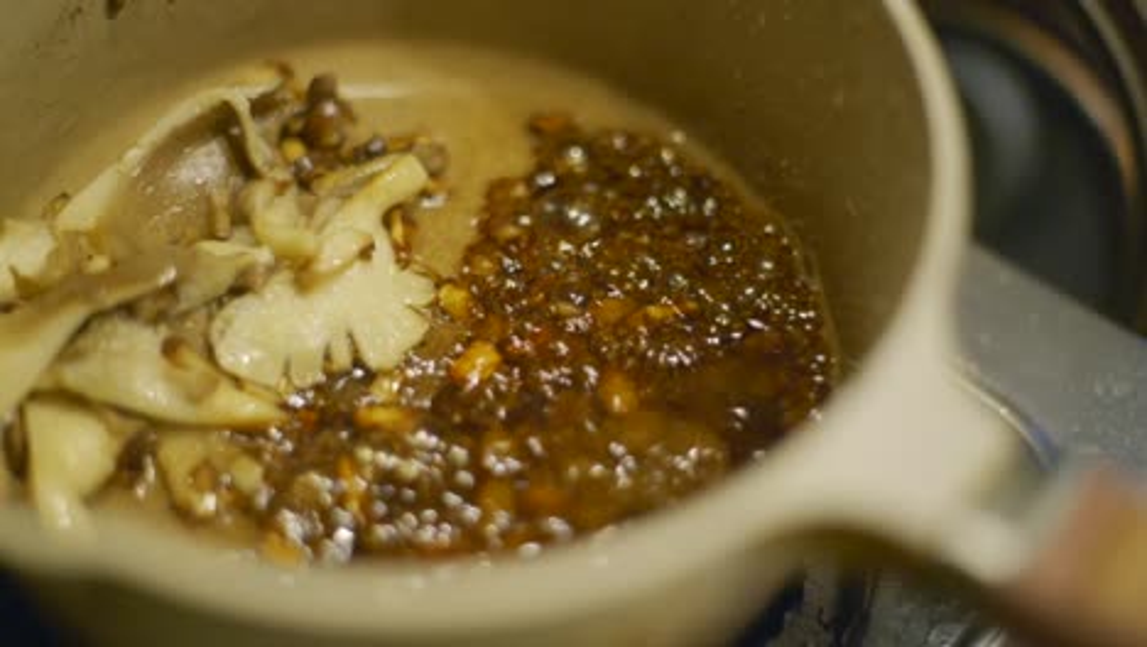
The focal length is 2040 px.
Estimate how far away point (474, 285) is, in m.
0.40
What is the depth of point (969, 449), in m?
0.30
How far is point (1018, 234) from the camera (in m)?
0.53
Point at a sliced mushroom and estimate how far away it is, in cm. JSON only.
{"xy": [167, 177], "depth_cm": 40.9}
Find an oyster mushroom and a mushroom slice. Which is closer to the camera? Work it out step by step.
Oyster mushroom: pixel (155, 378), depth ≈ 36.4 cm
Mushroom slice: pixel (136, 158), depth ≈ 40.6 cm
Depths: 36.4 < 40.6
Answer: oyster mushroom
